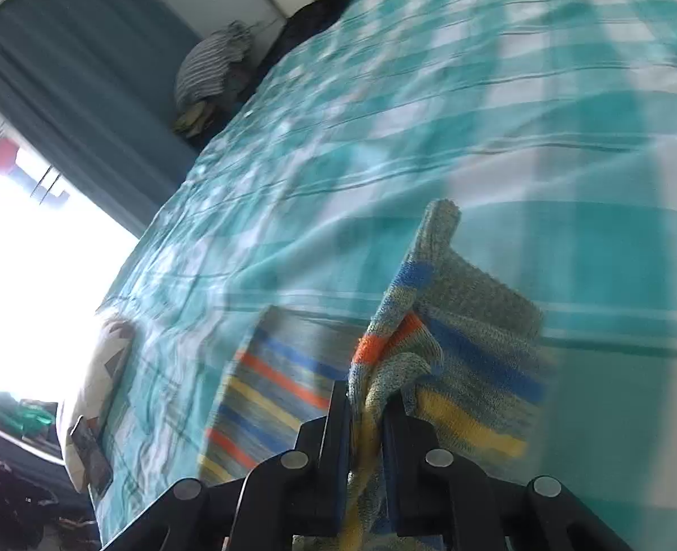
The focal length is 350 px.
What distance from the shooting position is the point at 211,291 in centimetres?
45.7

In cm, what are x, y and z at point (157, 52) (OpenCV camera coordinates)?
(-116.0, -141.8, 164.7)

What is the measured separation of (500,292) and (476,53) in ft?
1.589

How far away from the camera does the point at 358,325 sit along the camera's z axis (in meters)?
0.255

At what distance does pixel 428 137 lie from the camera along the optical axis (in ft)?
1.139

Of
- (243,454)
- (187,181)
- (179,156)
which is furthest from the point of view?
(179,156)

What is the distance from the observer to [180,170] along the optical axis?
5.738 feet

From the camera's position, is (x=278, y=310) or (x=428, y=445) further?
(x=278, y=310)

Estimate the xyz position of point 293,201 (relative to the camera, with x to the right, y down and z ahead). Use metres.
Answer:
(-0.059, -0.097, 0.447)

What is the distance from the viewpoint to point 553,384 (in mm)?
148

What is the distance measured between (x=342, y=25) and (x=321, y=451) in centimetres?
127.2

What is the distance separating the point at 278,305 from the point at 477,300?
0.798ft

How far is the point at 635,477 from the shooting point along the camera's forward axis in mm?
95

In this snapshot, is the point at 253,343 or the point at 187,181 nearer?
the point at 253,343

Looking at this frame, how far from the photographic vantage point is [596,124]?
0.209 meters

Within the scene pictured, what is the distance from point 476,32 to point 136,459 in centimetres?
88.7

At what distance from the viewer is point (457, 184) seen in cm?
26.0

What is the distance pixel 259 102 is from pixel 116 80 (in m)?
1.150

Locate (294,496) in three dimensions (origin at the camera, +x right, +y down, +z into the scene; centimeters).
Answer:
(-1.1, 4.9, 6.6)

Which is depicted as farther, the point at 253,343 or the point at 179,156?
the point at 179,156

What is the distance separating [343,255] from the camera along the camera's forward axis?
12.31 inches

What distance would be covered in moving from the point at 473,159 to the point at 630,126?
5.70 inches

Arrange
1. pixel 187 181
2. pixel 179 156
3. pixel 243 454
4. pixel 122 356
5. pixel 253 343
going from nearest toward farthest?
pixel 243 454 → pixel 253 343 → pixel 122 356 → pixel 187 181 → pixel 179 156
